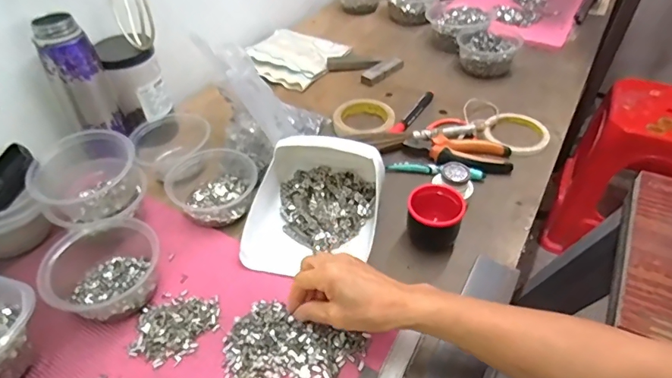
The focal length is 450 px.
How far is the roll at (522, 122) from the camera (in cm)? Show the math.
Opposite edges: (488, 118), (544, 149)
Physical size parallel to the image plane: about 10.0 cm
Apparent size = sqrt((544 - 488)^2 + (149 - 118)^2) = 64 px
Distance from the camera = focal length * physical size / apparent size = 450 * 10.0 / 64 = 70.3 cm
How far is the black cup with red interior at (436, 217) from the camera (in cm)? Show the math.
Opposite edges: (436, 184), (436, 252)
Physical size parallel to the image plane: about 8.2 cm
Apparent size = 252 - 184 = 68 px
Distance from the camera = focal length * physical size / apparent size = 450 * 8.2 / 68 = 54.3 cm
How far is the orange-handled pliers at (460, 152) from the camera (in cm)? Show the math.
Opposite edges: (404, 142), (513, 164)
Physical size parallel to the image plane: about 16.2 cm
Apparent size = sqrt((513 - 404)^2 + (164 - 142)^2) = 111 px
Distance from the camera = focal length * physical size / apparent size = 450 * 16.2 / 111 = 65.7 cm
